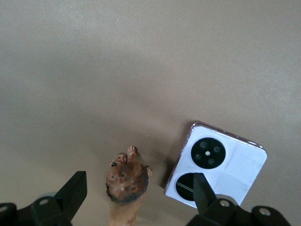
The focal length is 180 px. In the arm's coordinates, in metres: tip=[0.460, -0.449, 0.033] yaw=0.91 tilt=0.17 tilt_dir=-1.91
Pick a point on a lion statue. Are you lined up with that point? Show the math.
Lion statue: at (126, 180)
Going straight down, the gripper lands at: (140, 184)
Error right in the picture ≈ -0.002 m
Error up in the picture ≈ 0.019 m
Picture right, in the arm's axes = (cos(yaw), sin(yaw)) = (cos(0.91), sin(0.91)) = (0.614, 0.790)
Picture up, in the arm's axes = (-sin(yaw), cos(yaw)) = (-0.790, 0.614)
Move = error right * picture right + error up * picture up = -0.002 * (0.614, 0.790) + 0.019 * (-0.790, 0.614) = (-0.016, 0.010) m
New position = tip + move = (0.460, -0.449) + (-0.016, 0.010) = (0.444, -0.439) m
Distance to move = sqrt((-0.016)^2 + 0.010^2) = 0.019 m
Lined up (within 0.02 m)? 0.019 < 0.02, so yes
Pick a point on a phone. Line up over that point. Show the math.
Phone: at (216, 165)
Going straight down, the gripper lands at: (140, 184)
Error right in the picture ≈ 0.069 m
Error up in the picture ≈ 0.013 m
Picture right, in the arm's axes = (cos(yaw), sin(yaw)) = (cos(0.91), sin(0.91)) = (0.614, 0.790)
Picture up, in the arm's axes = (-sin(yaw), cos(yaw)) = (-0.790, 0.614)
Move = error right * picture right + error up * picture up = 0.069 * (0.614, 0.790) + 0.013 * (-0.790, 0.614) = (0.032, 0.062) m
New position = tip + move = (0.460, -0.449) + (0.032, 0.062) = (0.492, -0.387) m
Distance to move = sqrt(0.032^2 + 0.062^2) = 0.070 m
Lined up before the move (within 0.02 m)? 0.070 >= 0.02, so no
